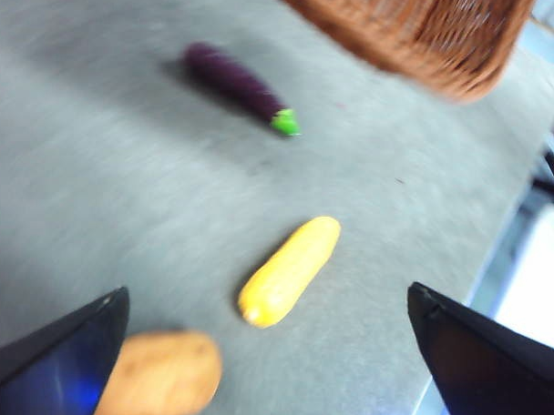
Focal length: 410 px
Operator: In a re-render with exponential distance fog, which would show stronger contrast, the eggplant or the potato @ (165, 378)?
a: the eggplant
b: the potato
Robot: b
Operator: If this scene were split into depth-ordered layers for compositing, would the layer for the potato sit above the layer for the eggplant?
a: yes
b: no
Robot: a
